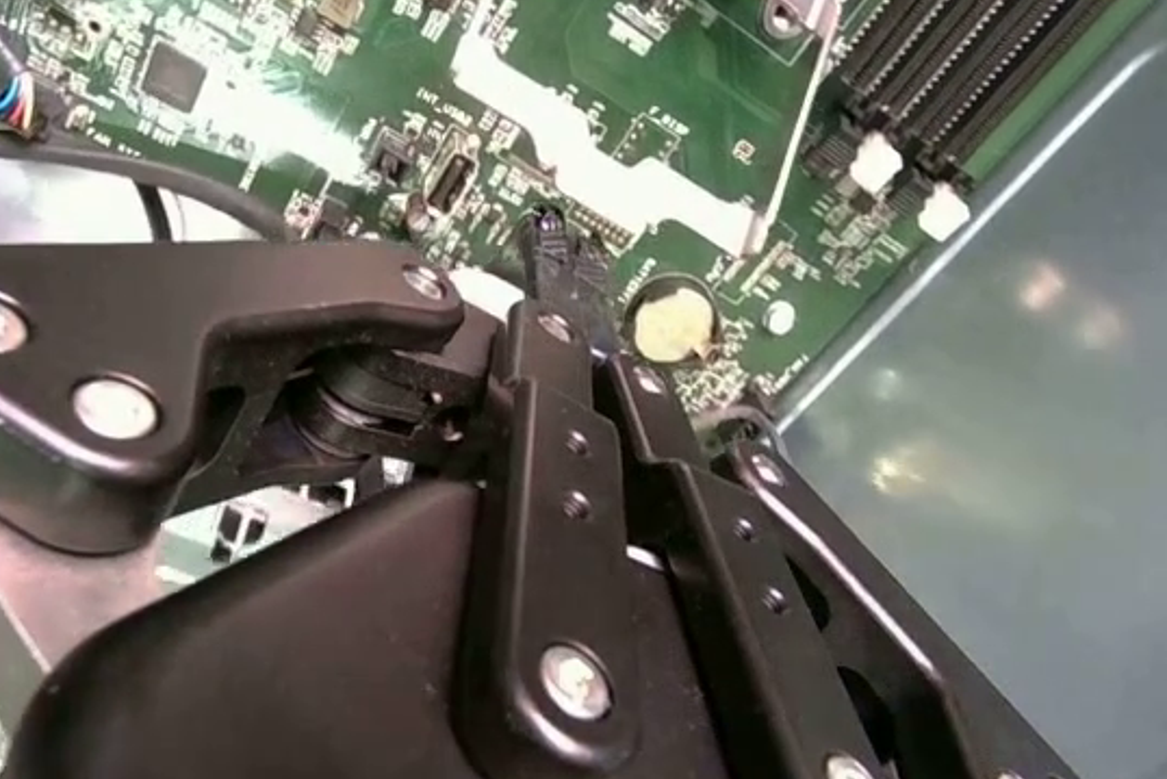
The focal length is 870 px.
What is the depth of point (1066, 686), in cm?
30.4
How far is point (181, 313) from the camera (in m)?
0.088
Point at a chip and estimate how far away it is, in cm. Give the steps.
Pixel: (174, 79)
Endpoints: (145, 65), (200, 87)
Span in pixels = sqrt((200 - 145)^2 + (87 - 65)^2) = 59 px
Real span: about 1.1 cm
Distance = focal length * real span / span in pixels = 870 * 1.1 / 59 = 16.2 cm
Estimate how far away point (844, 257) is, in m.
0.203
